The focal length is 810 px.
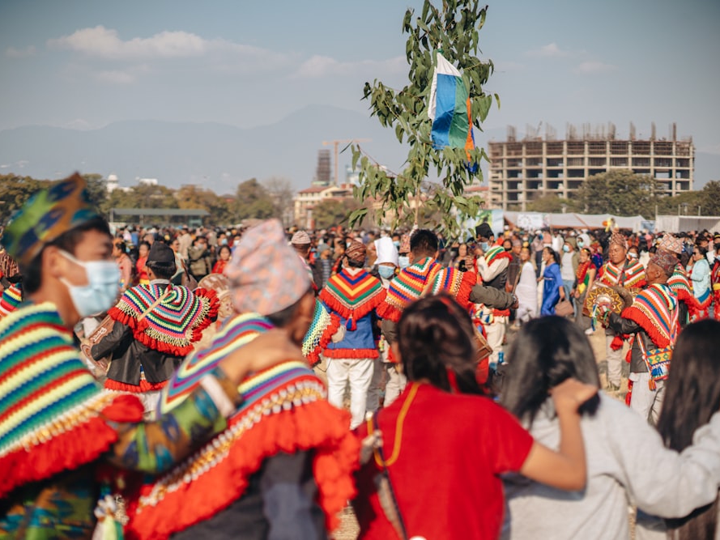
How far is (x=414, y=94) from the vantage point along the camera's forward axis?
26.0 ft

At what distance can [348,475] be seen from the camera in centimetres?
248

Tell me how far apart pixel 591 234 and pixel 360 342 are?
23.9 m

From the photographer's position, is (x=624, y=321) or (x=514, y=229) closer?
(x=624, y=321)

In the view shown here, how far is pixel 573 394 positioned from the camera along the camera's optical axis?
8.71 ft

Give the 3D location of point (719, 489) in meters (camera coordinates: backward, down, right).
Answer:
(-3.09, 0.84, 1.37)

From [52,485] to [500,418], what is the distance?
4.59 ft

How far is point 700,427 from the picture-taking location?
300 cm

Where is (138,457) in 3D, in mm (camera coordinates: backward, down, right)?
(-2351, 550, -648)

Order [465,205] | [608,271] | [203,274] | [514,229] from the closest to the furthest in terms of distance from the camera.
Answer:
[465,205], [608,271], [203,274], [514,229]

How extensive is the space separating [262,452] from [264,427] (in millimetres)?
72

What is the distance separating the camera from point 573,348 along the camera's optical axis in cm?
269

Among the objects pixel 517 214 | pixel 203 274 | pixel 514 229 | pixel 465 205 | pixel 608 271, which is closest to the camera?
pixel 465 205

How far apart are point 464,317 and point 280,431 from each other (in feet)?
2.67

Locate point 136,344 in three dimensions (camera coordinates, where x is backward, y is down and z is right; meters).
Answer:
(-6.45, 0.60, -1.80)

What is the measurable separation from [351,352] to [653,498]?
526 centimetres

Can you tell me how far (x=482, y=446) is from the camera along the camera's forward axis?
2525 mm

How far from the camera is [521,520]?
284 centimetres

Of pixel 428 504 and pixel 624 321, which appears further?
pixel 624 321

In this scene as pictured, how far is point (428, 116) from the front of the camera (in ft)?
25.2

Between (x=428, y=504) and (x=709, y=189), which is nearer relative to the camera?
(x=428, y=504)

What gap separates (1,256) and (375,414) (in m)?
6.49

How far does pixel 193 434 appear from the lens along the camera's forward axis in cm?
232
